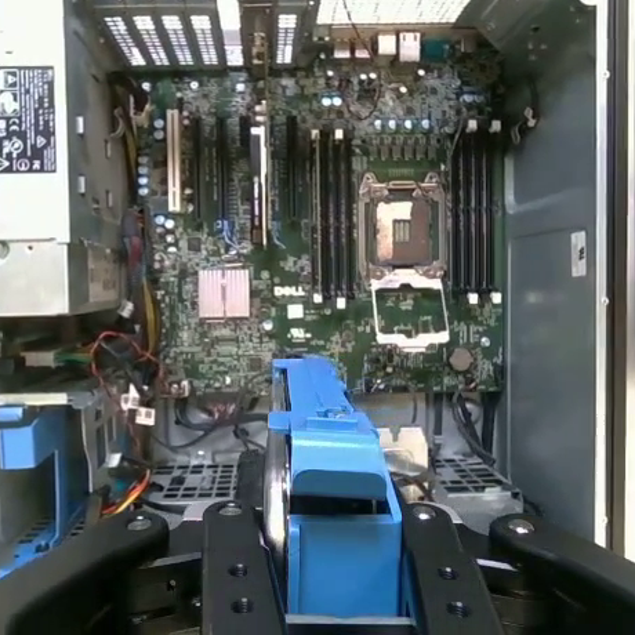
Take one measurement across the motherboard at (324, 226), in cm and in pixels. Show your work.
Physical size ≈ 31.6 cm
Endpoints: (149, 230), (501, 223)
Size in pixels = √((501 − 149)² + (230 − 223)²) = 352 px
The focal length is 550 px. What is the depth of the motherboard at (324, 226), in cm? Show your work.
Depth = focal length × physical size ÷ size in pixels = 550 × 31.6 ÷ 352 = 49.4 cm
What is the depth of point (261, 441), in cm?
51.1
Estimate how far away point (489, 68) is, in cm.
48.2
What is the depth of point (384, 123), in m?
0.485
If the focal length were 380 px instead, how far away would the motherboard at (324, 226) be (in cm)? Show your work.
Depth = focal length × physical size ÷ size in pixels = 380 × 31.6 ÷ 352 = 34.1 cm
